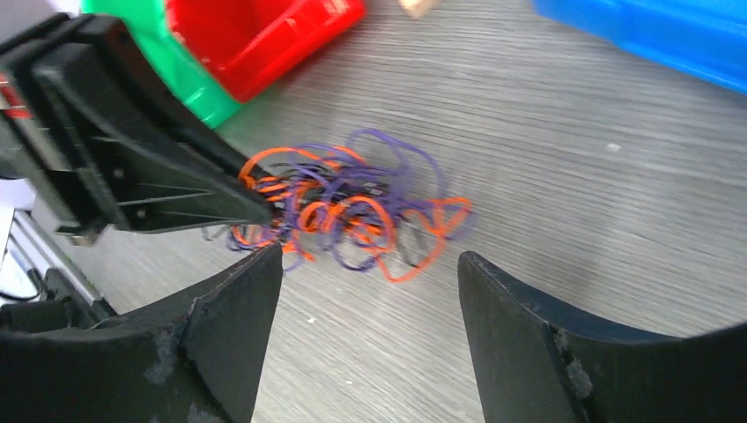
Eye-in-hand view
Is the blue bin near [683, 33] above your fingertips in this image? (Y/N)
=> Y
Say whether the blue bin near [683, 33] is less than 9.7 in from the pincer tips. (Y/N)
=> Y
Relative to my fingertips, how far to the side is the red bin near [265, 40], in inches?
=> Left 2.8 in
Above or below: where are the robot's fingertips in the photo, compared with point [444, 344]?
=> Above
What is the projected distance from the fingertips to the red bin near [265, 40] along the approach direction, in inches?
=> 6.7 in
